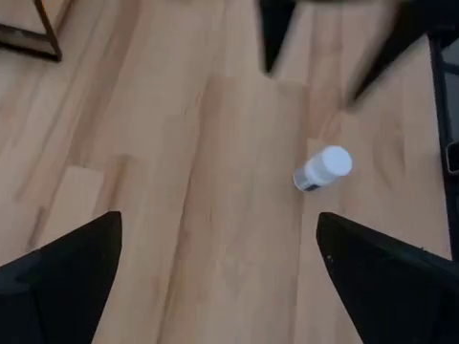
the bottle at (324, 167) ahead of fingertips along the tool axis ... 20.5 cm
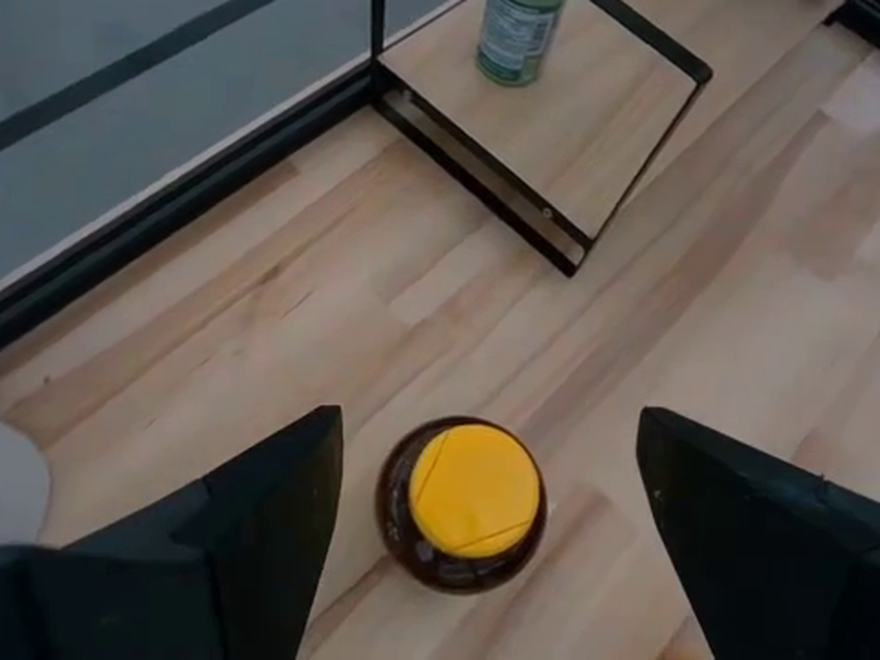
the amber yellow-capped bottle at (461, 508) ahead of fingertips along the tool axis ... 8.0 cm
